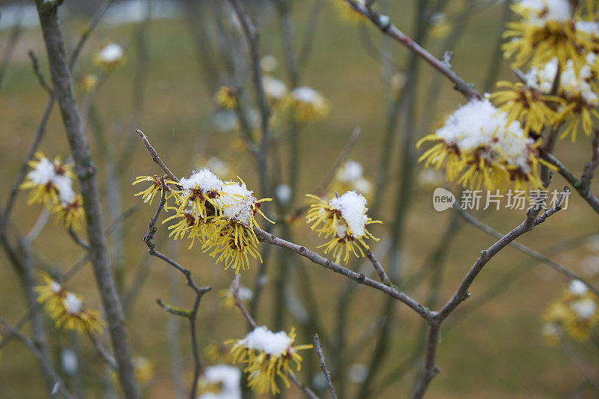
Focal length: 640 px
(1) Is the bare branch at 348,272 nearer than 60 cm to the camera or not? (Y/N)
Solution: Y
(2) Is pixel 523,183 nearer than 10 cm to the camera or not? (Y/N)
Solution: N
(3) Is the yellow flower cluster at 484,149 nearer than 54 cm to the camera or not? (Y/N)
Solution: Y
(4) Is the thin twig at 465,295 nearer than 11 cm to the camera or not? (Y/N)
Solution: N
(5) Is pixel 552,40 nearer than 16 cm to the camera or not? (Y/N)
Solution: N
